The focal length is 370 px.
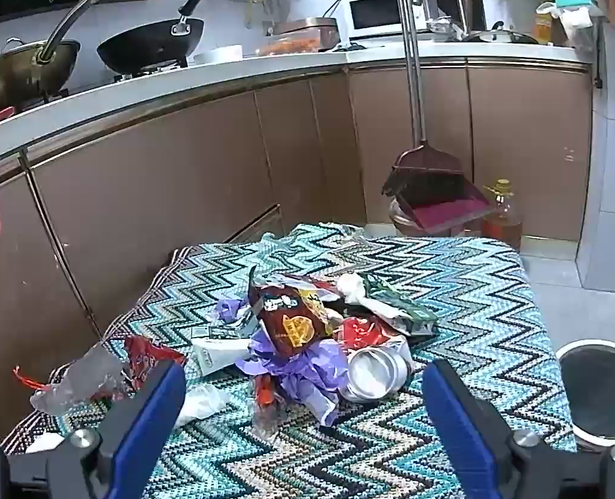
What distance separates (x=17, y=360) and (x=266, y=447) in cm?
40.5

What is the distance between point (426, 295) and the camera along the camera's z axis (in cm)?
43.8

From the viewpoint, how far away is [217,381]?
0.370m

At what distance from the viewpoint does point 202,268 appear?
608mm

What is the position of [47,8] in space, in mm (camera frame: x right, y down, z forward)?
(-770, -734, 716)

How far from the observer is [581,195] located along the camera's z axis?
106.6cm

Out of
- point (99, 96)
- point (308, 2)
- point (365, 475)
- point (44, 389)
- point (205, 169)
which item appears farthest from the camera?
point (308, 2)

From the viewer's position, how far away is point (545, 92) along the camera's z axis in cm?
97.2

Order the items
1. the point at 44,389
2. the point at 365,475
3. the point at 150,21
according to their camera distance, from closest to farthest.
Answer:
the point at 365,475, the point at 44,389, the point at 150,21

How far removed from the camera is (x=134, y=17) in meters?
1.039

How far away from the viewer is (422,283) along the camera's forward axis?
0.462 meters

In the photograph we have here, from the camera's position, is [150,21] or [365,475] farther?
[150,21]

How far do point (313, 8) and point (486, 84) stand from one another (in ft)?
3.669

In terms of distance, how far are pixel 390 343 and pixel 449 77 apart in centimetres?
111.3

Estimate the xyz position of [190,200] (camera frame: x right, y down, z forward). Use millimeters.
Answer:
(-231, -99, 703)

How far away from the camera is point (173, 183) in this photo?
659 millimetres

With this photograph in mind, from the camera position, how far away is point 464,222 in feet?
3.330

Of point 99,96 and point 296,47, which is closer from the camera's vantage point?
point 99,96

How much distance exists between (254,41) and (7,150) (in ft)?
5.171

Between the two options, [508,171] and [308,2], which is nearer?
[508,171]

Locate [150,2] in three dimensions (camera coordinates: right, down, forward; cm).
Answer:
(-59.0, -94.4, 107.7)

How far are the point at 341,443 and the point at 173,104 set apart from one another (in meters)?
0.627

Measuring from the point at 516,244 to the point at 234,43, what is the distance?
4.850 feet
